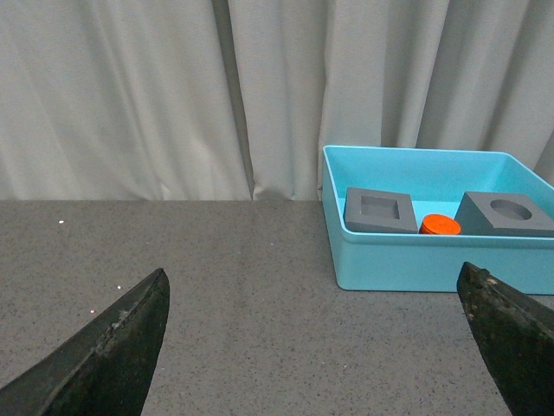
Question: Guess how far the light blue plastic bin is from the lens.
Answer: 40.7 cm.

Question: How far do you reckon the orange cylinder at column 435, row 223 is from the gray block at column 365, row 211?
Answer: 9.3 cm.

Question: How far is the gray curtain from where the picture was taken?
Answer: 52.1 cm.

